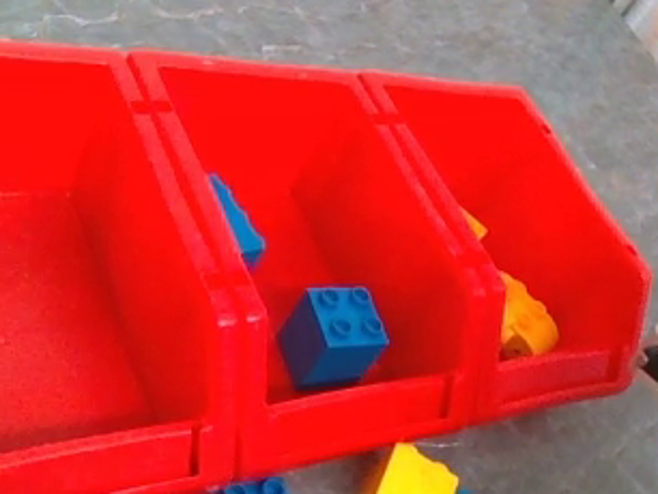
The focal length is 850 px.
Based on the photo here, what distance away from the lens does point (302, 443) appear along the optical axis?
0.326 meters

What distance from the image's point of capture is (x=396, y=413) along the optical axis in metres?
0.353

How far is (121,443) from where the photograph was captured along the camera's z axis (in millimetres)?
283

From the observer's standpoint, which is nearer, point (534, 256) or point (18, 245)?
point (18, 245)

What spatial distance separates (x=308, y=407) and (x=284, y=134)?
6.42 inches

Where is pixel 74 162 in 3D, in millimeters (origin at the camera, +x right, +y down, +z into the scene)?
(-113, -37, 388)

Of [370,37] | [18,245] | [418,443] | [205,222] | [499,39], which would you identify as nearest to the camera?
[205,222]

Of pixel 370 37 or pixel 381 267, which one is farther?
pixel 370 37

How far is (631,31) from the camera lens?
0.873 metres

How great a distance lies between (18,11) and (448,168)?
0.838ft

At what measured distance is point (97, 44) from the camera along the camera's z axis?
1.611 feet

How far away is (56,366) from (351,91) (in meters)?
0.191

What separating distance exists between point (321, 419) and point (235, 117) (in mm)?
158

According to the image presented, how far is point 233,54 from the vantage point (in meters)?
0.541

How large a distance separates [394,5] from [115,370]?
0.428 meters

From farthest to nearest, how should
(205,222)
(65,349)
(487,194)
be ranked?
(487,194) > (65,349) > (205,222)

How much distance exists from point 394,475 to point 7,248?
19.2 cm

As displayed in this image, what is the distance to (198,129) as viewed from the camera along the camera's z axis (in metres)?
0.406

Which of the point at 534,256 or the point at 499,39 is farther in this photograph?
the point at 499,39

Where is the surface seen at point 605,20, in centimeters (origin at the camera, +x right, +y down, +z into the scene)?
(27.6, -22.5, 85.8)

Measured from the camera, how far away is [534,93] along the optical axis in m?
0.686

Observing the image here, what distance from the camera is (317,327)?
36.6cm

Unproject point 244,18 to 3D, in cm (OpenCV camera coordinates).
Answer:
(-5.5, -14.8, 57.4)
